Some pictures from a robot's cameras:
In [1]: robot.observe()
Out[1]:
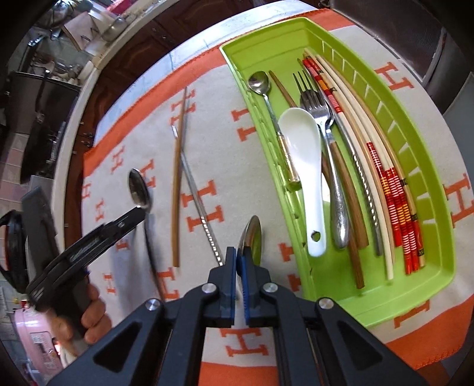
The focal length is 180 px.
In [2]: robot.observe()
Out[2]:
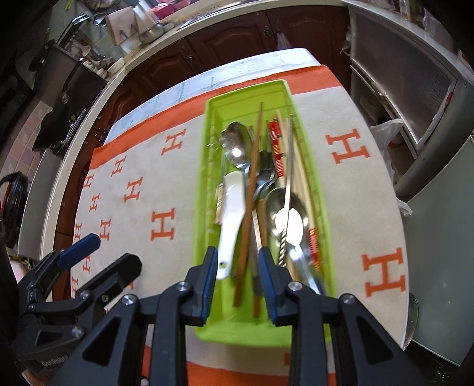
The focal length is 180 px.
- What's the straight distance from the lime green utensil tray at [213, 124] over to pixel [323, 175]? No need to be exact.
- ~152 millimeters
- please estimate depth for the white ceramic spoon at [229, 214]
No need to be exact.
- Roughly 188 millimeters.
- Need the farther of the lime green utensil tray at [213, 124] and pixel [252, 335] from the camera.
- The lime green utensil tray at [213, 124] is deeper.
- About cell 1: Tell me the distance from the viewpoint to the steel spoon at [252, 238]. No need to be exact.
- Estimated at 125 millimeters.
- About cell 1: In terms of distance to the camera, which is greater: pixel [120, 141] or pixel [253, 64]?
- My answer is pixel [120, 141].
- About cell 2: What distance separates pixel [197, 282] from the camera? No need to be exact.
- Close to 84 millimeters.
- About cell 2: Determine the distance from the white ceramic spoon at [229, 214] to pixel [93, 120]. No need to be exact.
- Roughly 658 millimeters in a straight line.
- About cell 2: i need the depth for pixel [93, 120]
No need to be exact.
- It's about 449 millimeters away.
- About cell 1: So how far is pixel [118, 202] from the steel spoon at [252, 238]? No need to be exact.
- My estimate is 246 millimeters.
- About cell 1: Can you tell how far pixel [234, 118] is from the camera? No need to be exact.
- 177 millimeters, roughly.
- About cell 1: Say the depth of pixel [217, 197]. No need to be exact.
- Somewhere near 172 millimeters.
